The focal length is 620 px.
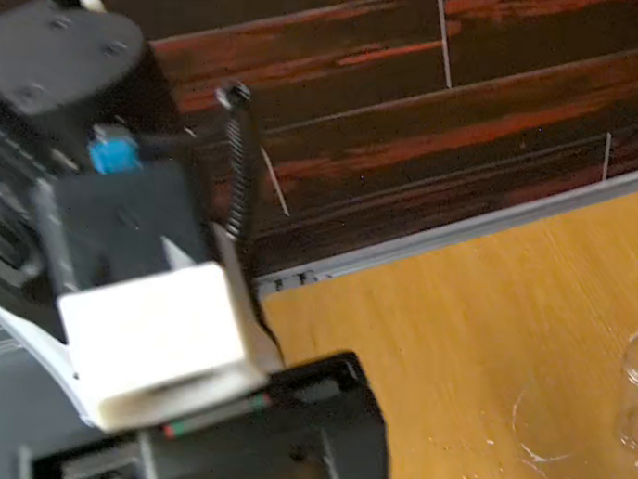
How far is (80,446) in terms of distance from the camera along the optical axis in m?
0.205

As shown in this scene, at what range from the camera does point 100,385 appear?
0.137m

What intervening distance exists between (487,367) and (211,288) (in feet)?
1.860

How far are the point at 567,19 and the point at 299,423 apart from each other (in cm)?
68.5

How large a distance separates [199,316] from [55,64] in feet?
0.394

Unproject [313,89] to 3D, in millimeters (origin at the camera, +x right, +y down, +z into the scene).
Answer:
(5, -152, 760)

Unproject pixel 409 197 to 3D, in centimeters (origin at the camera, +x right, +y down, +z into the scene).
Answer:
(12.5, -5.3, 85.8)

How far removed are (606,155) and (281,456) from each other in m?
0.801

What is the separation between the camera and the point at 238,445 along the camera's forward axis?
19.5cm

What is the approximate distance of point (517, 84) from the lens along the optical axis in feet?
2.555

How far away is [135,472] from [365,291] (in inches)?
23.30

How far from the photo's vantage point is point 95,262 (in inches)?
5.70

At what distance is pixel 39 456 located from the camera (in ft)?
0.667

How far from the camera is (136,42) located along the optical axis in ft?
0.766

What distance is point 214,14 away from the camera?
0.706 m

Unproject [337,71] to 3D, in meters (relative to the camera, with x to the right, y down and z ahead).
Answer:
(0.029, -0.170, 0.751)

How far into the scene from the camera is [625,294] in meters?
0.675
